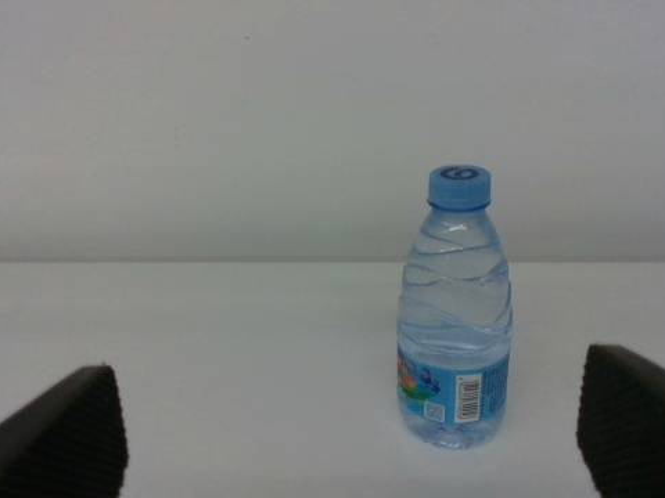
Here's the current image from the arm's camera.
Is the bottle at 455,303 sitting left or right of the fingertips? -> Right.
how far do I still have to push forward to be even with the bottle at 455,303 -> 205mm.
